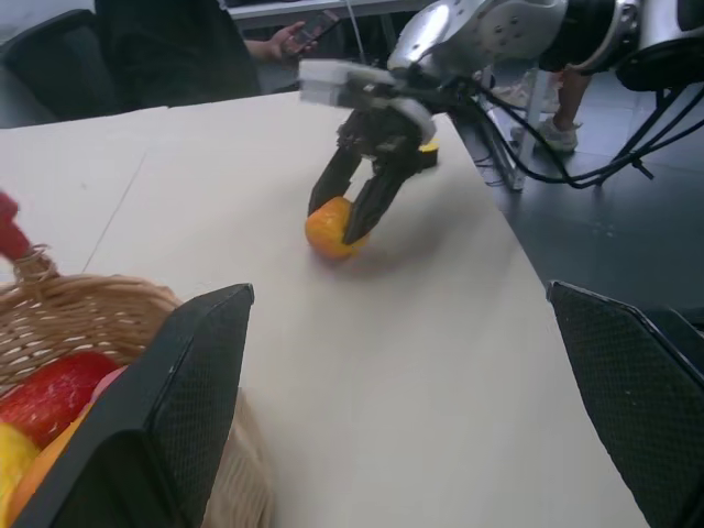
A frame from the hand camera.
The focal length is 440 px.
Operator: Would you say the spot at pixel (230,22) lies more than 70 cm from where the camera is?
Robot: Yes.
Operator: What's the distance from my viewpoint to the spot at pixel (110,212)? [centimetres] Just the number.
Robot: 47.9
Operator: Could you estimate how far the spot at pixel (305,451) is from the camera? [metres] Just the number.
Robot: 0.259
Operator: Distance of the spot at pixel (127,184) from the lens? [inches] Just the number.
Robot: 20.5
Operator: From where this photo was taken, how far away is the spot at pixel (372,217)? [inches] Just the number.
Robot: 13.5
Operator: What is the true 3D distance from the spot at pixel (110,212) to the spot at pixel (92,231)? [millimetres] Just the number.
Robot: 33
